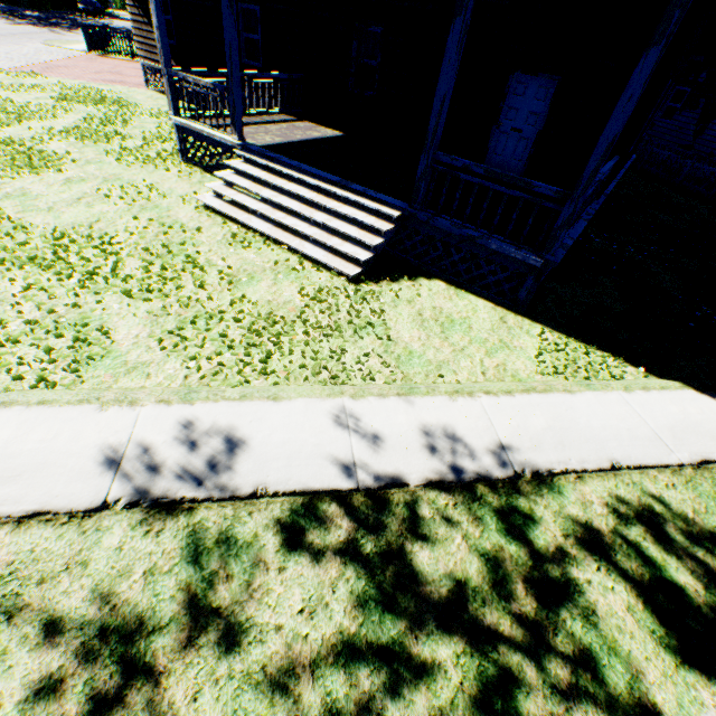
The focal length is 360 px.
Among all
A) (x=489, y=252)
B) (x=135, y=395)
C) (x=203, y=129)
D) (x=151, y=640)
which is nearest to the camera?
(x=151, y=640)

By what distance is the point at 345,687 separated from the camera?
8.02 ft

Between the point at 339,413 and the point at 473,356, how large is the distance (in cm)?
246

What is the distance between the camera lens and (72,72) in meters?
17.6

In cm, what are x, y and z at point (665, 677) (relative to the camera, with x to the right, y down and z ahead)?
(234, 244, 273)

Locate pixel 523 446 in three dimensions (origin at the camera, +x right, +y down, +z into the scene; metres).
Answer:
(1.93, 1.04, 4.19)

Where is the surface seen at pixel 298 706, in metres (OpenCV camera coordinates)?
(-0.39, 2.29, 2.35)

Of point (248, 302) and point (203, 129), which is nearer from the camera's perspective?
point (248, 302)

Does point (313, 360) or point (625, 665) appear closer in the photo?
point (625, 665)

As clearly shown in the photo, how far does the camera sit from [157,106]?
14758 millimetres

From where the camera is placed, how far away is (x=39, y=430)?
139 inches

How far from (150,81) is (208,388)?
20.0m

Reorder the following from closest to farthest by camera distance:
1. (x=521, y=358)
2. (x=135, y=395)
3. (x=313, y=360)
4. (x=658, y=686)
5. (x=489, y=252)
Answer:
(x=658, y=686)
(x=135, y=395)
(x=313, y=360)
(x=521, y=358)
(x=489, y=252)

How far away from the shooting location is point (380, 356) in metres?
5.11

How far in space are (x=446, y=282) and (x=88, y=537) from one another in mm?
6447

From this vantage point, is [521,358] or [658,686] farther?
[521,358]

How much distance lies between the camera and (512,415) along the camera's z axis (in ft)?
14.9

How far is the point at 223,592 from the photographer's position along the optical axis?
2.75 meters

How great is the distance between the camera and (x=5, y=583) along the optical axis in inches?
103

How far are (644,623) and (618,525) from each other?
851mm

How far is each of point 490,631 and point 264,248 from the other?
6.70m

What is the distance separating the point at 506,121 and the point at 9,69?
2165 cm

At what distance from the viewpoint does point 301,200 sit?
8398 millimetres
